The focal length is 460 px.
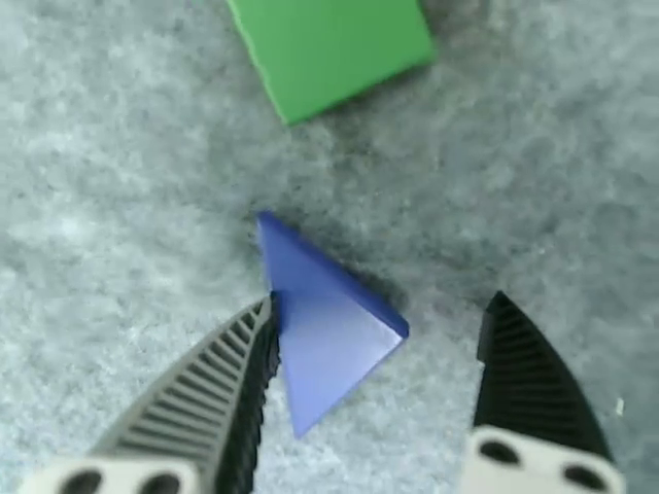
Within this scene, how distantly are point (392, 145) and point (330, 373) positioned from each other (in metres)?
0.06

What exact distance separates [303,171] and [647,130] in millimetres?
79

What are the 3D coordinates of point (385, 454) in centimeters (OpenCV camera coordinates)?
(1.7, 6.0, 13.9)

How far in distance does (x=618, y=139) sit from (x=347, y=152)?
61 mm

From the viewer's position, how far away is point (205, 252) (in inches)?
4.88

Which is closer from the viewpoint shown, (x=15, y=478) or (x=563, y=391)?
(x=563, y=391)

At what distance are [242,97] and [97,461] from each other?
81 mm

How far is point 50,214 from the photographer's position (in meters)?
0.12

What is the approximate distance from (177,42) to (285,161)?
0.120ft

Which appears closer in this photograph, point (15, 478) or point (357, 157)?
point (357, 157)

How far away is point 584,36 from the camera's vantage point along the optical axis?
100 millimetres

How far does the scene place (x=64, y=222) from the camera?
0.412 feet

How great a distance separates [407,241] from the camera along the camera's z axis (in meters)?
0.12

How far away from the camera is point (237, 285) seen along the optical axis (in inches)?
4.96

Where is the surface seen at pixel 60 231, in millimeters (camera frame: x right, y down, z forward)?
(-73, -6, 127)

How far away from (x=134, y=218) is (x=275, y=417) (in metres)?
0.07

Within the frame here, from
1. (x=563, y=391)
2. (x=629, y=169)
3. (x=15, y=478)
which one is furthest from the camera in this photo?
(x=15, y=478)

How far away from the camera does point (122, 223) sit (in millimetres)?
124

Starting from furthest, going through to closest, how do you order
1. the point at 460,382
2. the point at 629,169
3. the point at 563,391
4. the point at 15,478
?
the point at 15,478 > the point at 460,382 > the point at 629,169 > the point at 563,391

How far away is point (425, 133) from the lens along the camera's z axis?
10.9cm

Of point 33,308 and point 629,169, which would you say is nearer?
point 629,169

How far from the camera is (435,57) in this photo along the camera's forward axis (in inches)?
4.09

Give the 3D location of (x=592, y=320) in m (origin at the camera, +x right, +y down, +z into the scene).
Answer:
(0.068, 0.018, 0.120)
